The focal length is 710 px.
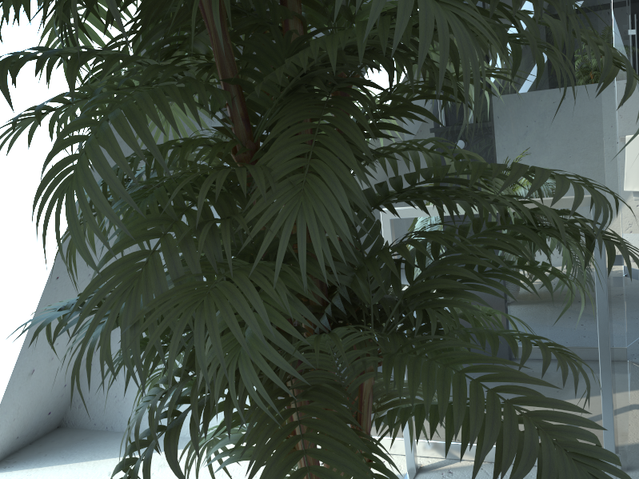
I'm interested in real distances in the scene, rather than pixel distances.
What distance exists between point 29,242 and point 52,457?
0.94 metres

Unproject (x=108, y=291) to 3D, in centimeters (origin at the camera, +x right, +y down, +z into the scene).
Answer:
(-22, 5, 73)

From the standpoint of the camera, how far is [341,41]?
0.72m

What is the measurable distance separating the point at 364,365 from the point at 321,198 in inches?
12.0

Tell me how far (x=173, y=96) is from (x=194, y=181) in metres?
0.11

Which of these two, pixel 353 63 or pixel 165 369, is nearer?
pixel 353 63

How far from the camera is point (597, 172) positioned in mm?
1984

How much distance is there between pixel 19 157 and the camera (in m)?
2.27

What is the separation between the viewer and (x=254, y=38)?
1.02 meters

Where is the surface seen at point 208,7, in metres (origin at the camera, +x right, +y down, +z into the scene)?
(-0.14, -0.30, 0.93)

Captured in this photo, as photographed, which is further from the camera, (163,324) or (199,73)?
(199,73)

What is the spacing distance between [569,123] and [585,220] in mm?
1063

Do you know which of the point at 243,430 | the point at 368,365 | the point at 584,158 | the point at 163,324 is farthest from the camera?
the point at 584,158

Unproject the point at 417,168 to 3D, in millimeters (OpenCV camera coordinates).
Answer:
(164, -119, 1186)

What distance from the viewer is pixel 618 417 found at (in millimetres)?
2479

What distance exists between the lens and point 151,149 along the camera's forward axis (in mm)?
768

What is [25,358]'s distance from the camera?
98.1 inches

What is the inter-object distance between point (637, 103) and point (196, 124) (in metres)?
1.67

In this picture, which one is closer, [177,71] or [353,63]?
[177,71]

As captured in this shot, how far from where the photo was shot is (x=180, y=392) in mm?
959

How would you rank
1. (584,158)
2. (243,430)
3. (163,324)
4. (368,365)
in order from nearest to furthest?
(163,324) → (368,365) → (243,430) → (584,158)

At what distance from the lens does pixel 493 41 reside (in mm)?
663

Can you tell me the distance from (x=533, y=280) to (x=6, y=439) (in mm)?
2296
